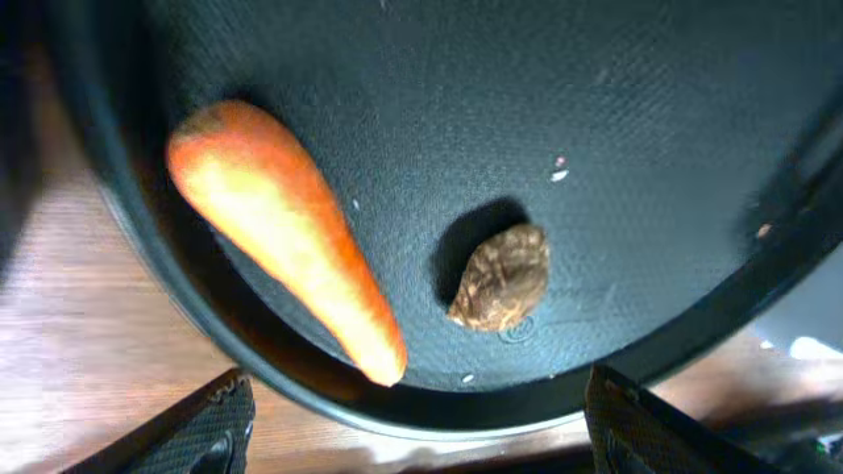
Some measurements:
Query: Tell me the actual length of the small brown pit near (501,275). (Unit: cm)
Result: Roughly 4.8 centimeters at its longest.
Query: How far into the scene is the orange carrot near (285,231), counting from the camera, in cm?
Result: I'd say 12.2 centimeters.
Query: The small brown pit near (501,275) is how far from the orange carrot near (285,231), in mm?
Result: I get 89 millimeters.
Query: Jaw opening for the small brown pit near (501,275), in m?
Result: Maybe 0.034 meters.
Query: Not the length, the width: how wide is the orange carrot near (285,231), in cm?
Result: Just about 3.0 centimeters.
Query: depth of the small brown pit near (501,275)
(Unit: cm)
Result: Around 17.3 centimeters.
